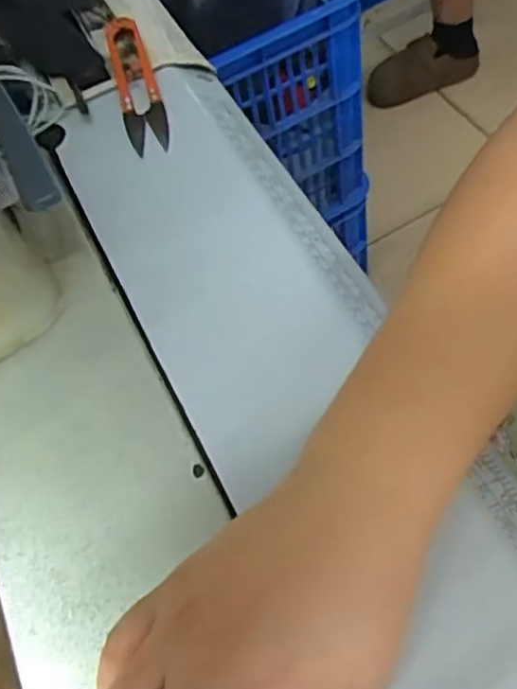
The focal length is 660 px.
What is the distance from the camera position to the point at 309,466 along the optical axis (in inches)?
9.41

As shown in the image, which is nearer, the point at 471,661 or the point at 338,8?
the point at 471,661

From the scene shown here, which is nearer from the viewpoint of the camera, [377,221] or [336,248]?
[336,248]

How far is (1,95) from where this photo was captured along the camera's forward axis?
1.287 feet

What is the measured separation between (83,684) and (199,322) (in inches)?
6.73

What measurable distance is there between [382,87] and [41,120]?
105.3 cm

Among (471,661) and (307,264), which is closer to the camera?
(471,661)

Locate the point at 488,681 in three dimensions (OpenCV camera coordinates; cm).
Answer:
(8.8, 13.0, 24.5)

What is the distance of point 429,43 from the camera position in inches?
51.12

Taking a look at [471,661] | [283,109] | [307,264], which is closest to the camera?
[471,661]

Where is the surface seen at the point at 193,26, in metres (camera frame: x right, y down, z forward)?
(-0.069, -0.346, 0.745)

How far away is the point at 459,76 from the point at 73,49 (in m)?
1.094

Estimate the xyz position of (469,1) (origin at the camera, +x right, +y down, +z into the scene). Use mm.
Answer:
(401, -650, 1254)

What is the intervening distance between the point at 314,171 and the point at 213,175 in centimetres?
46.1

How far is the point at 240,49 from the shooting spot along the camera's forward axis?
2.173ft

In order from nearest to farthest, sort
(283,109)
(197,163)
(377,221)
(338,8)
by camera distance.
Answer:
(197,163)
(338,8)
(283,109)
(377,221)

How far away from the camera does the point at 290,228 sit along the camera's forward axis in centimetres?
37.7

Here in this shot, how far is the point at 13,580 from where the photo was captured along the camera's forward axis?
0.297m

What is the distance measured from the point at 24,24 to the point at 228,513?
1.191 feet

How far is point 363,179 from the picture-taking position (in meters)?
0.904

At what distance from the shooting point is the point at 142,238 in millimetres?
382

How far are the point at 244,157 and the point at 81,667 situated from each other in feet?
0.945

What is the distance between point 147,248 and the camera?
0.378 meters
